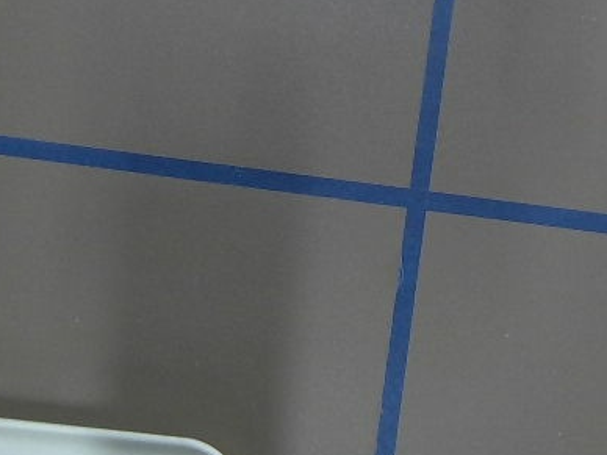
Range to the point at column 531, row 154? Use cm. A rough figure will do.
Approximately 37 cm

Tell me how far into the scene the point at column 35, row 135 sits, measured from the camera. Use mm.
Approximately 382 mm

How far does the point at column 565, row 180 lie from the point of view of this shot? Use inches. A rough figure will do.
Approximately 14 in

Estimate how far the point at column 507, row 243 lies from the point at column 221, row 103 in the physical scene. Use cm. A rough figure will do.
Approximately 16 cm

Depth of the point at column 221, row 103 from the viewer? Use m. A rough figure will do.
Approximately 0.38 m

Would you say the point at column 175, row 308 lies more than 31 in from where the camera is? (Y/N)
N

